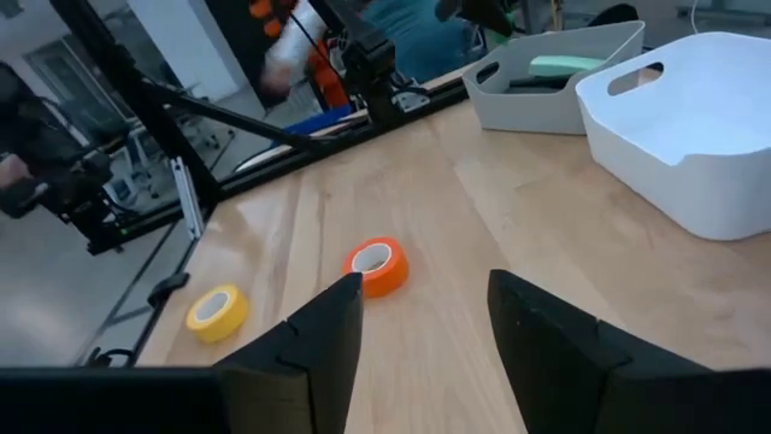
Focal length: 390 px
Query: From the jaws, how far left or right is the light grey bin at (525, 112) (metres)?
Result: Right 0.165 metres
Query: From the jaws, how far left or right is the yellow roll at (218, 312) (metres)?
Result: Left 0.188 metres
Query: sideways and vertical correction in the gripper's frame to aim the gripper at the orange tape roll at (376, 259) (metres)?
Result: Left 0.021 metres, down 0.124 metres
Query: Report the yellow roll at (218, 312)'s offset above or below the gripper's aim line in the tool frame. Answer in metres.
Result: Down 0.181 metres
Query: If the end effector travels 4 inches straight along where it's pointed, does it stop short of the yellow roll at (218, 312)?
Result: Yes
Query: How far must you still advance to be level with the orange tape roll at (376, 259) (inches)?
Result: 10.3 inches
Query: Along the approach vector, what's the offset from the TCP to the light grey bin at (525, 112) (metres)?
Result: 0.408 metres
